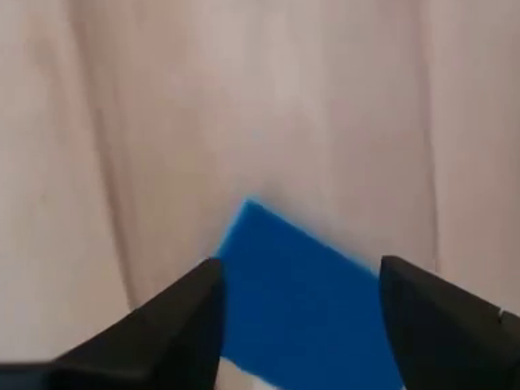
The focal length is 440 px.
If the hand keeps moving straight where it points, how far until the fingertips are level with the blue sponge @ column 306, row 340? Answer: 0.061 m.
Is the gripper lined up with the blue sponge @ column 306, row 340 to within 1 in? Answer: No.
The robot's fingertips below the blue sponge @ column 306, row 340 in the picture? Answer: No.
